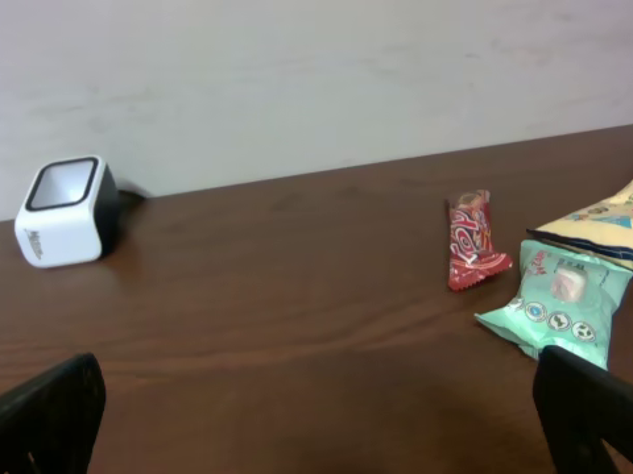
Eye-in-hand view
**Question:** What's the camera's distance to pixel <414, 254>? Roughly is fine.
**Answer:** 42 centimeters.

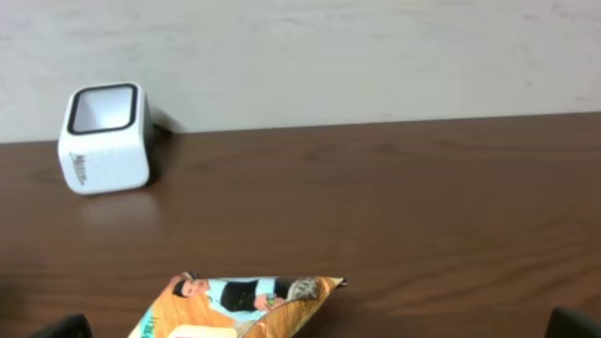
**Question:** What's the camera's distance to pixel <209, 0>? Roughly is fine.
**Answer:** 54 centimeters.

